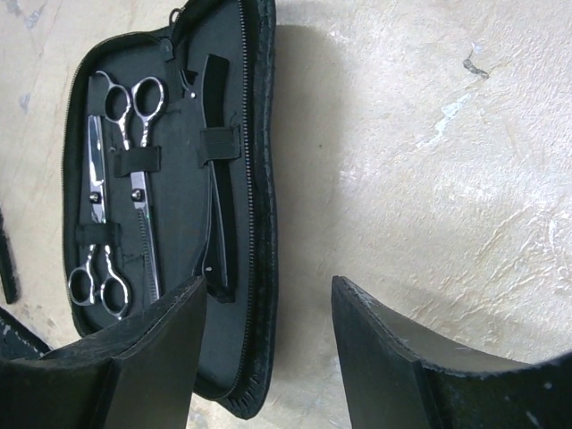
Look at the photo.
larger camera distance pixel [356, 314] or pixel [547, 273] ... pixel [547, 273]
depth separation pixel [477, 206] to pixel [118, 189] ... 0.090 m
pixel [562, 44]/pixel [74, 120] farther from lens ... pixel [74, 120]
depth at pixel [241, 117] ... 0.179 m
